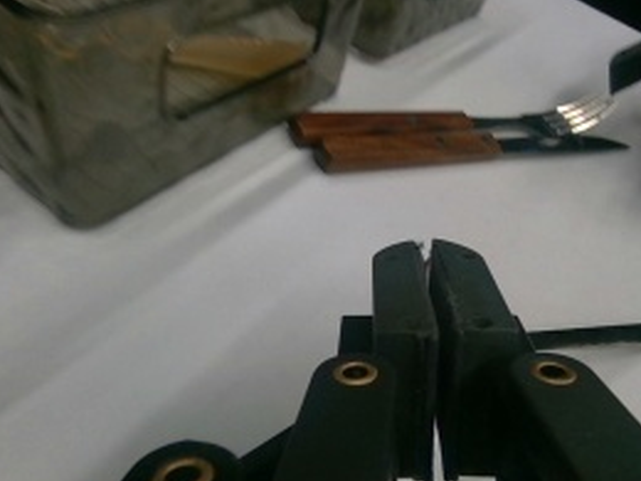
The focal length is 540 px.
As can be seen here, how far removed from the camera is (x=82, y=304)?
17.2 centimetres

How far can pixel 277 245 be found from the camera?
0.20m

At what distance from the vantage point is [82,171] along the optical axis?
0.567 ft

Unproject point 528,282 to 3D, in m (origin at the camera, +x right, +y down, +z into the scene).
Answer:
(0.089, 0.018, 0.219)

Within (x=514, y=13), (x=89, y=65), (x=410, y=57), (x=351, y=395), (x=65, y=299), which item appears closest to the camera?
(x=351, y=395)

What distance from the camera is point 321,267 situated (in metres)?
0.20

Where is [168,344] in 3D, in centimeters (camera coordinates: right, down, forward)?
(-4.6, 3.2, 16.9)

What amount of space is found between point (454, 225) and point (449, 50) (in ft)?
0.53

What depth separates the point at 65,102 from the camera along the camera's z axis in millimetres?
152

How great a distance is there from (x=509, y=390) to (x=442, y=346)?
1.6 centimetres

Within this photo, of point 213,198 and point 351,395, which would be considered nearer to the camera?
point 351,395

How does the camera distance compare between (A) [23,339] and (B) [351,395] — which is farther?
(A) [23,339]

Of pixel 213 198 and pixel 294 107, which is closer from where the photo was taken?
pixel 213 198

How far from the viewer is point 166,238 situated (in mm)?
195

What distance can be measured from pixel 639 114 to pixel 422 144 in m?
0.20

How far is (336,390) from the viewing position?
68mm

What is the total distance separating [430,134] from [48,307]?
178 millimetres

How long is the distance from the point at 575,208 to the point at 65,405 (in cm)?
23.5

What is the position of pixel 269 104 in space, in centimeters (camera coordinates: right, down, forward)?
(-2.1, -5.7, 23.0)

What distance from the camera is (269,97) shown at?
0.742 ft

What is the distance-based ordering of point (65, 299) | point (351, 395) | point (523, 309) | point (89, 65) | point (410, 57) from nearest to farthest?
point (351, 395), point (89, 65), point (65, 299), point (523, 309), point (410, 57)

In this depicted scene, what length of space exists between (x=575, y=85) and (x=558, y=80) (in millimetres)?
14

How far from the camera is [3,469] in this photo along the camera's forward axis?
0.14 m
